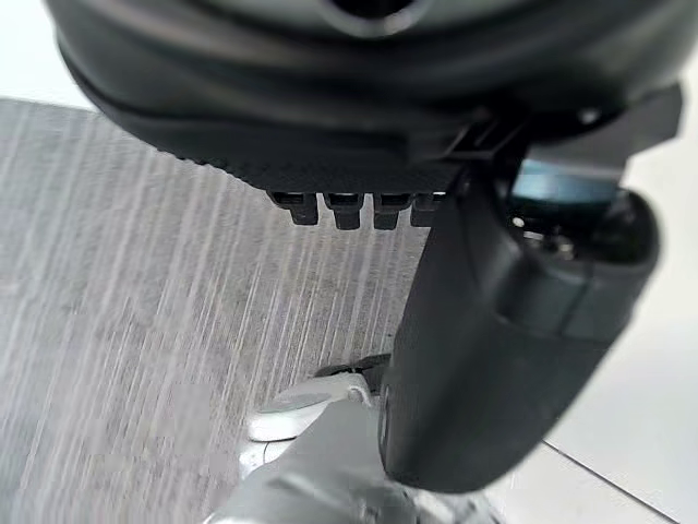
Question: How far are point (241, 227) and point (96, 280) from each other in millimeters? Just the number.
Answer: 294

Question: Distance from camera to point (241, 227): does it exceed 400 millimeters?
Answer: Yes.

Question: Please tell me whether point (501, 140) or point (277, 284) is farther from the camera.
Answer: point (277, 284)

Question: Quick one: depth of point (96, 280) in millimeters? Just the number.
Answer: 616

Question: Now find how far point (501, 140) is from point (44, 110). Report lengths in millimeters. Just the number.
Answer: 1003

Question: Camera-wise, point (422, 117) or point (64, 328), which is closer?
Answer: point (422, 117)

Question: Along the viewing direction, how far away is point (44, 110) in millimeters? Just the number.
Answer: 675

